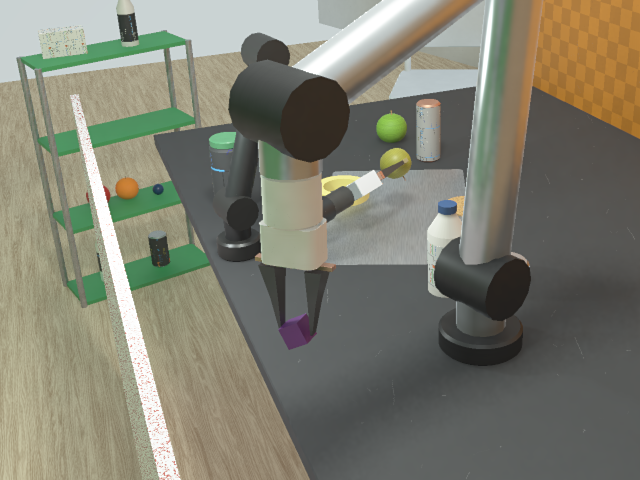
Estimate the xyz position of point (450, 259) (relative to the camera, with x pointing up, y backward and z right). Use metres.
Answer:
(-0.028, -1.267, 0.185)

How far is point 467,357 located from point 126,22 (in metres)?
1.99

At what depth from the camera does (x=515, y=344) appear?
1275 mm

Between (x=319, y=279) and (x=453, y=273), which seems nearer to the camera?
(x=319, y=279)

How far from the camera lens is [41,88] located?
271.1cm

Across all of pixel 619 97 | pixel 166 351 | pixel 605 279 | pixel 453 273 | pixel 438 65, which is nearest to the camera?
pixel 453 273

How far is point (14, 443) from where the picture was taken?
240.1 cm

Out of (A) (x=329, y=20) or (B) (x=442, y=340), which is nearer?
(B) (x=442, y=340)

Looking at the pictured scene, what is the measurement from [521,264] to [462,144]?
35.24 inches

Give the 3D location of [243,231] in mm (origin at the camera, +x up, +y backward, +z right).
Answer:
(15, -1604, -138)

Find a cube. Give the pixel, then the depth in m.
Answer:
(296, 331), 1.070 m

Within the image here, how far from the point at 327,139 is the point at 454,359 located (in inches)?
18.40

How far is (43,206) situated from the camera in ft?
12.72

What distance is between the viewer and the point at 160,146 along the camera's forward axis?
220.0cm

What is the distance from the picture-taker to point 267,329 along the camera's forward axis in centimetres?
139.7

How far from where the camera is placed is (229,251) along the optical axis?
5.254 feet

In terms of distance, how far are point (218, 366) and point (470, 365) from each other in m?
1.51

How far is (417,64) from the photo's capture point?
5.63 m
